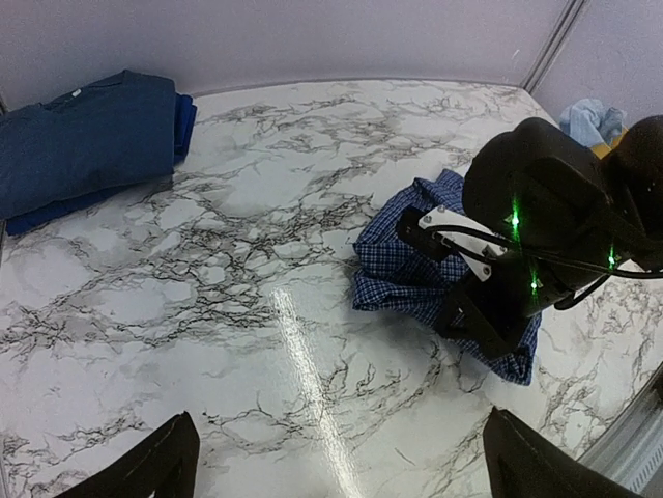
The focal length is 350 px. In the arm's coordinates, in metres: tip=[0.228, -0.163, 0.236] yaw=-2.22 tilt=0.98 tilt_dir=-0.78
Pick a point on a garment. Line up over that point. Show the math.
Garment: pixel (397, 279)
Where the gripper would land: (294, 442)
Error right in the image: about 0.099 m
Error up in the image: about 0.163 m
Image right, in the arm's axes = (cos(yaw), sin(yaw)) = (cos(-2.22), sin(-2.22)) = (-0.605, -0.797)
Image up, in the arm's axes = (-sin(yaw), cos(yaw)) = (0.797, -0.605)
Move = error right * image right + error up * image up = 0.099 * (-0.605, -0.797) + 0.163 * (0.797, -0.605) = (0.070, -0.178) m
Target = tip + move = (0.228, -0.163) + (0.070, -0.178) = (0.298, -0.341) m
Distance to move = sqrt(0.070^2 + (-0.178)^2) = 0.191 m
Lined up before the move (within 0.02 m)? 0.191 >= 0.02, so no
